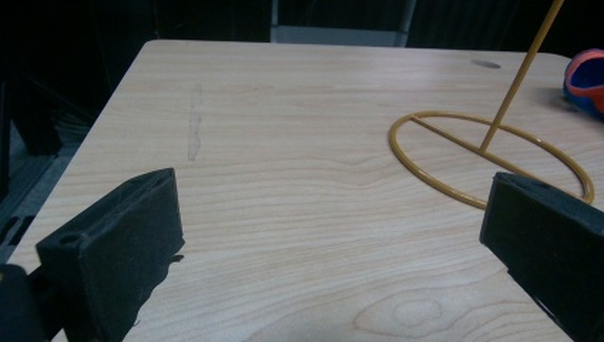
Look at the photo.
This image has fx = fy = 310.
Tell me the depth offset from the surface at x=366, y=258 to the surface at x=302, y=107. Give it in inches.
around 6.0 inches
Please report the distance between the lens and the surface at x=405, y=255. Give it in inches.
around 6.8 inches
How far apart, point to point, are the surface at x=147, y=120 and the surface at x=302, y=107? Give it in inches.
around 5.8 inches
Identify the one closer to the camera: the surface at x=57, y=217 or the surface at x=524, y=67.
the surface at x=57, y=217
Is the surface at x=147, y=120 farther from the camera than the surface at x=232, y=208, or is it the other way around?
the surface at x=147, y=120
